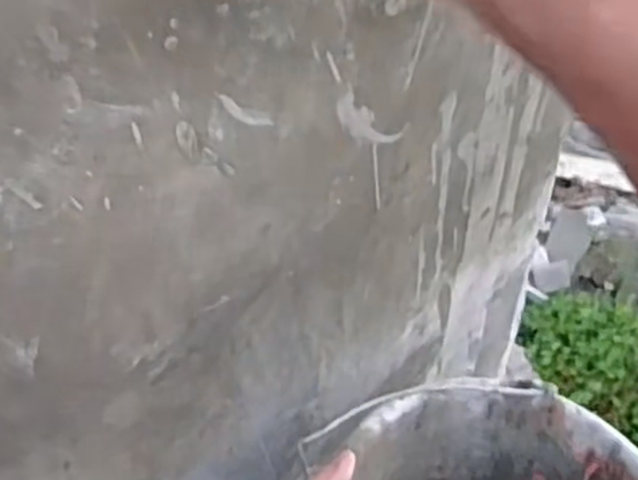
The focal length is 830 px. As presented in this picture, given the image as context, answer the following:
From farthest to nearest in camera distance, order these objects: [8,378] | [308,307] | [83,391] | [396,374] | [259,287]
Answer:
[396,374] > [308,307] > [259,287] > [83,391] > [8,378]

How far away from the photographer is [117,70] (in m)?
0.333

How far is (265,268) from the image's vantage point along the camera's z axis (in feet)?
1.559

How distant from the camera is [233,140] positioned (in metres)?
0.400

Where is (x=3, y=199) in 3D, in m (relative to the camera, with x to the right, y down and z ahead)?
(-0.122, -0.015, 0.329)

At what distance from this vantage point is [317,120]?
0.436 m

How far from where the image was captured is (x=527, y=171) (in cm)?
64.1

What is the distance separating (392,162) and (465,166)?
8.4cm

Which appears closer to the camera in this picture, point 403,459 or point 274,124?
point 274,124

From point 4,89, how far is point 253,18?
112 millimetres

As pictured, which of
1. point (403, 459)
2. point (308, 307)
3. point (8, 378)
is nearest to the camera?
point (8, 378)

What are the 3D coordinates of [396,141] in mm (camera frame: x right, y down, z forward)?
(47, -58, 496)

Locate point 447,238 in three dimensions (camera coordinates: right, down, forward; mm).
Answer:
(95, 0, 611)

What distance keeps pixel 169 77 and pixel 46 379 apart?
154 millimetres

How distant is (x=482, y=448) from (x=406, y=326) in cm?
11.1

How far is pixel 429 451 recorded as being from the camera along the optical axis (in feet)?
2.025

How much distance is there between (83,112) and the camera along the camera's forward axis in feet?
1.095

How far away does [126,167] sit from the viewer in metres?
0.363

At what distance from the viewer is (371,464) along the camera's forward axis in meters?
0.566

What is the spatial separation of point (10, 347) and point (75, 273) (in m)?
0.043

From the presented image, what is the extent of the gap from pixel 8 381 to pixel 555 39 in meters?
0.275

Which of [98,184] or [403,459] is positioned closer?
[98,184]

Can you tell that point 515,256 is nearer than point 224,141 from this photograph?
No
